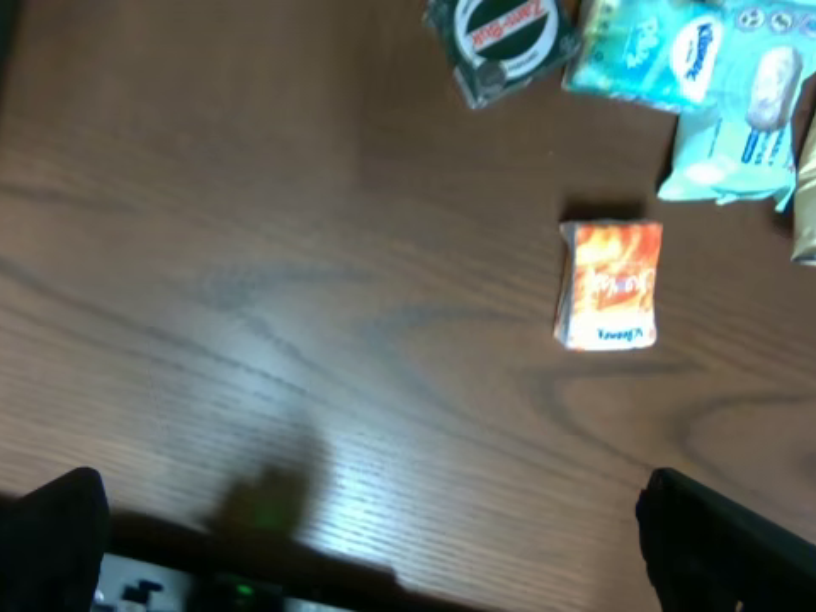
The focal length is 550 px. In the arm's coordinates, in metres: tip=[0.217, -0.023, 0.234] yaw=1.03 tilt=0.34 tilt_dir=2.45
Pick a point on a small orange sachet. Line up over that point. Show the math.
Small orange sachet: at (607, 296)
Spot straight below the gripper: (344, 314)
Gap right in the image ≈ 0.146 m
Gap up in the image ≈ 0.015 m
Image right, in the arm's axes = (cos(yaw), sin(yaw)) = (cos(1.03), sin(1.03)) = (0.515, 0.857)
Image up, in the arm's axes = (-sin(yaw), cos(yaw)) = (-0.857, 0.515)
Move = gap right × image right + gap up × image up = 0.146 × (0.515, 0.857) + 0.015 × (-0.857, 0.515) = (0.062, 0.133) m
Target = tip + move = (0.217, -0.023) + (0.062, 0.133) = (0.279, 0.110) m
Length of the move = √(0.062² + 0.133²) = 0.147 m
Already lined up (within 0.02 m)? 0.147 ≥ 0.02, so no
